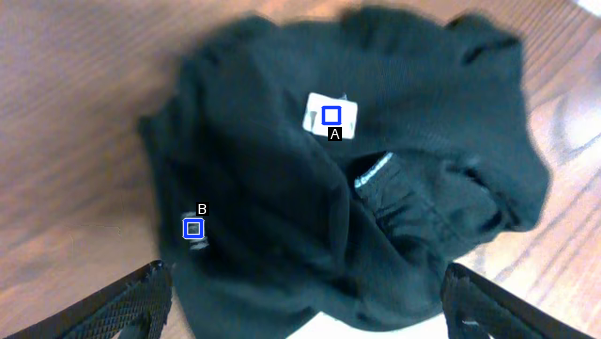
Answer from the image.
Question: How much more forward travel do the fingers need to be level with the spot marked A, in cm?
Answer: 10.9 cm

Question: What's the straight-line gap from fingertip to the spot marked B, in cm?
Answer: 8.3 cm

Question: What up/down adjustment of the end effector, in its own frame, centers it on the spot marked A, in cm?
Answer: Up: 2.1 cm

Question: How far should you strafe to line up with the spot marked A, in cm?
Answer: Right: 1.7 cm

